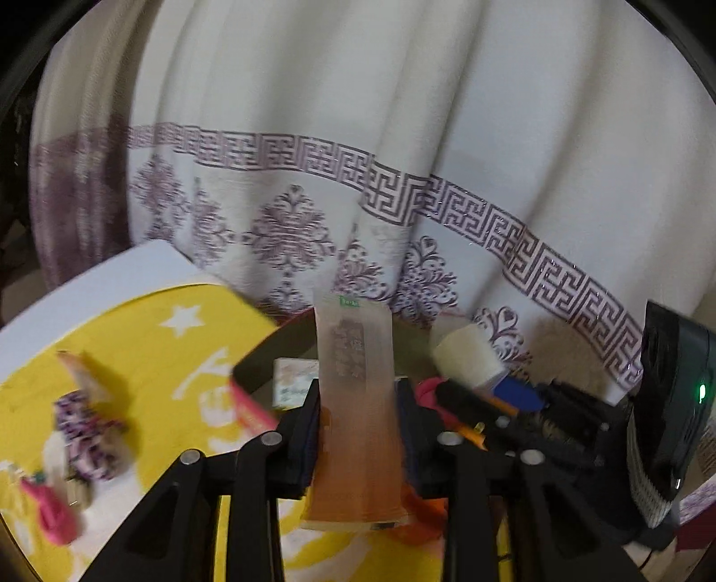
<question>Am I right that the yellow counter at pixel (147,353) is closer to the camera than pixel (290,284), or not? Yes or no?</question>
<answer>Yes</answer>
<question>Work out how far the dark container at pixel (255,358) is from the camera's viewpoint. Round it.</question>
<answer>Approximately 0.22 m.</answer>
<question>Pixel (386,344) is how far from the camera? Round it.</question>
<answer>Approximately 0.13 m.</answer>
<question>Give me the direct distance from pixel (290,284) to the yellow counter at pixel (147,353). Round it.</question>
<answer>Somewhere around 0.25 m.</answer>
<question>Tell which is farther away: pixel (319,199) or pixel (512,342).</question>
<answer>I think pixel (319,199).</answer>
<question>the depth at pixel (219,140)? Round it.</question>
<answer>Pixel (219,140) sits about 0.25 m away.</answer>
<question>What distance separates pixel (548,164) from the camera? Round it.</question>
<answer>About 0.18 m from the camera.</answer>
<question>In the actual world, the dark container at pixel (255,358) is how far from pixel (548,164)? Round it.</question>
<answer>Best guess: 0.32 m.</answer>
